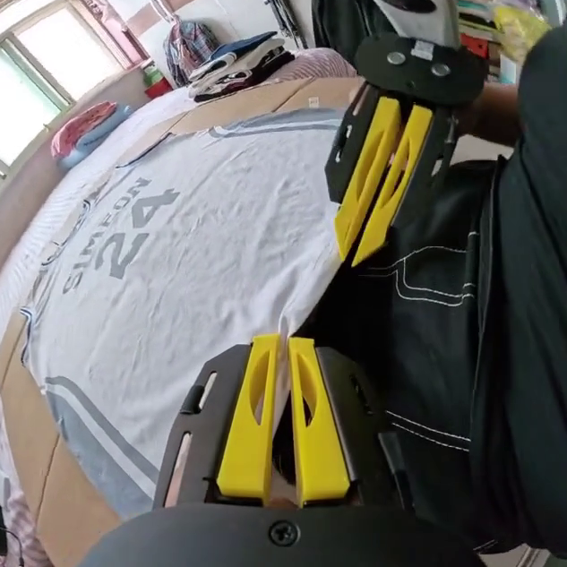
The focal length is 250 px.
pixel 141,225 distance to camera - 36.8cm
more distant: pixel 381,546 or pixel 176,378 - Pixel 176,378
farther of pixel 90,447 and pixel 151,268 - Pixel 151,268
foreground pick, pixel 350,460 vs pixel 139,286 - Pixel 350,460
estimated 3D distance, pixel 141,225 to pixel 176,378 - 28.0cm
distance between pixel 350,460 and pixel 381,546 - 2.8cm
